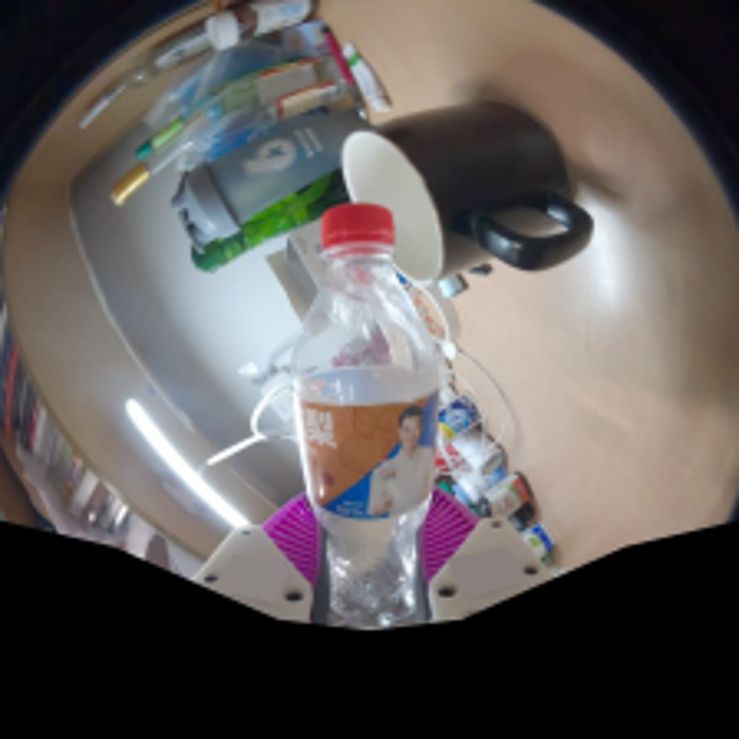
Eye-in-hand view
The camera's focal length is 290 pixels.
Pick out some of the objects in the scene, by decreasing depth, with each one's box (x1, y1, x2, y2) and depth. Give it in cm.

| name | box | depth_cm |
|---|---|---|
| white cable | [412, 284, 515, 445] | 40.1 |
| white cable | [409, 280, 505, 478] | 40.1 |
| white box | [267, 221, 327, 320] | 33.7 |
| green snack bag | [191, 172, 350, 274] | 31.9 |
| black mug | [343, 102, 594, 284] | 9.9 |

